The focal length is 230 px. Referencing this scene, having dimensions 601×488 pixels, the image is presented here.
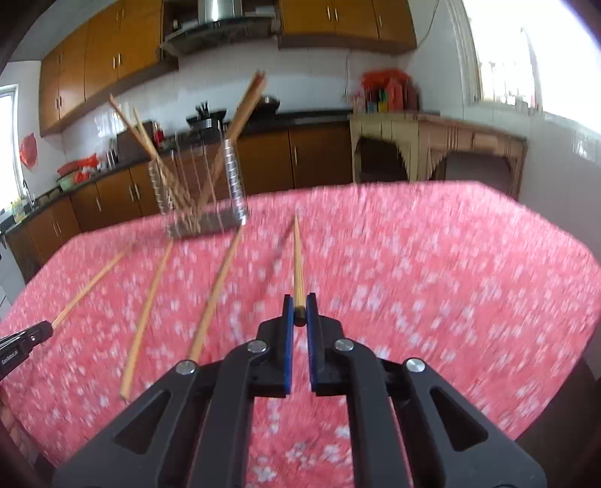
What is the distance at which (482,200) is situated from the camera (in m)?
0.40

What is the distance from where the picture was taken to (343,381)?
0.216 feet

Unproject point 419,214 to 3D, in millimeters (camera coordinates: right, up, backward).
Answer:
(200, 51, -349)

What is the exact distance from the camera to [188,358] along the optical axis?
6.03 inches

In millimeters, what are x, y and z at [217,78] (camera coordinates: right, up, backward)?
(-690, 1394, -1472)

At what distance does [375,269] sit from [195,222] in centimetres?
26.6

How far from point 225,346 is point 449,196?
50.4 centimetres

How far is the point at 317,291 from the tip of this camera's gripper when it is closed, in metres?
0.09

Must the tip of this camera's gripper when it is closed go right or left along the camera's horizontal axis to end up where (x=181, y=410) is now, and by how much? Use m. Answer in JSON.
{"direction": "left", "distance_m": 0.035}

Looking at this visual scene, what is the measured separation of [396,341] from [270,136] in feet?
4.58

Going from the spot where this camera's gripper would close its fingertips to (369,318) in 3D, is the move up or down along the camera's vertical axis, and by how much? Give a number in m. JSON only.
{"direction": "down", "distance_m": 0.025}

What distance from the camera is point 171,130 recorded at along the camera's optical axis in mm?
1610

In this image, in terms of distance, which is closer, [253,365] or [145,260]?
[253,365]

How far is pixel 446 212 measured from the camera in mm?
349

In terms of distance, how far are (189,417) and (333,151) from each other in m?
1.54

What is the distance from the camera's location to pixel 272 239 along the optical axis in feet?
1.02

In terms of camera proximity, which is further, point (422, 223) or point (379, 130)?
point (379, 130)

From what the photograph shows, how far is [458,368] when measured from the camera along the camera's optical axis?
123 millimetres

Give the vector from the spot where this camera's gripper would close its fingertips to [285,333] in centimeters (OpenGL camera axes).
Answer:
(-0.7, 0.1, 4.0)

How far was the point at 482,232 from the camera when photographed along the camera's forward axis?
0.28 meters

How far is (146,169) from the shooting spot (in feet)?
4.09

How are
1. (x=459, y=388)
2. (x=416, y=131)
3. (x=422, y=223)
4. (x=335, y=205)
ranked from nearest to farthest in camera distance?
1. (x=459, y=388)
2. (x=422, y=223)
3. (x=335, y=205)
4. (x=416, y=131)

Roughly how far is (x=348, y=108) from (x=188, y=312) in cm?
209.9

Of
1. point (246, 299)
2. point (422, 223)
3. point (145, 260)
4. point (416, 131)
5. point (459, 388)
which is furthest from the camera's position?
point (416, 131)

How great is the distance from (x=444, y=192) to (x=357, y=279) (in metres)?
0.39

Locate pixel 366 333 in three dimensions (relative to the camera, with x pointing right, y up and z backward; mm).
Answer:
(52, -70, -167)

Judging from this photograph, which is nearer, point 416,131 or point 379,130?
point 416,131
